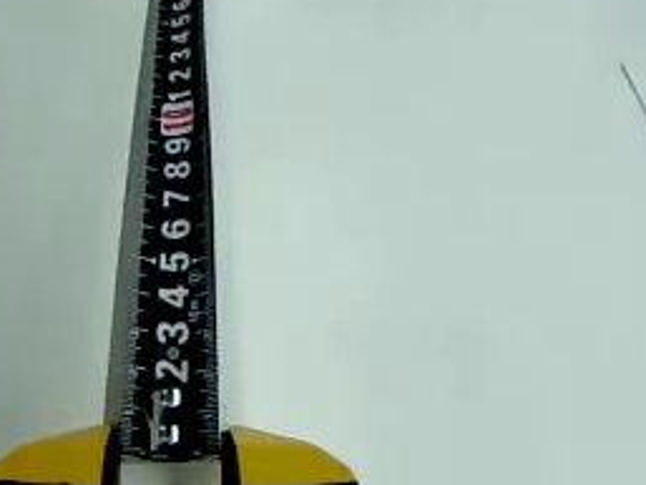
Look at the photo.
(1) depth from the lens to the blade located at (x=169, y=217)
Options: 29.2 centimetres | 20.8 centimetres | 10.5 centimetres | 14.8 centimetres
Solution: 14.8 centimetres
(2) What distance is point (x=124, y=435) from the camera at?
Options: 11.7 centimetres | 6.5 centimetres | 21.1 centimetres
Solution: 11.7 centimetres
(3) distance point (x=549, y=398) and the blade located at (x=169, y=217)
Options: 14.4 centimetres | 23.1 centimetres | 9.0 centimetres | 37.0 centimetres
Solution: 14.4 centimetres
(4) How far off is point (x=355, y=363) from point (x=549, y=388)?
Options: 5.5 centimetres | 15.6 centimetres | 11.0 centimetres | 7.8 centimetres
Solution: 7.8 centimetres
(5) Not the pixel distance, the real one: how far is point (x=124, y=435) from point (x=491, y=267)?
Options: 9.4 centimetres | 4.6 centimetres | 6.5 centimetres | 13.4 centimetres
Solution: 13.4 centimetres
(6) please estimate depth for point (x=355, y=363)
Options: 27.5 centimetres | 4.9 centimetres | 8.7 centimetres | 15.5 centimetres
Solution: 15.5 centimetres
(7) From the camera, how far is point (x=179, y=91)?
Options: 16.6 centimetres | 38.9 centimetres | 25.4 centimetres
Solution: 16.6 centimetres
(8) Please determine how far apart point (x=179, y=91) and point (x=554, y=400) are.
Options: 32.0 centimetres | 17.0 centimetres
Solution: 17.0 centimetres
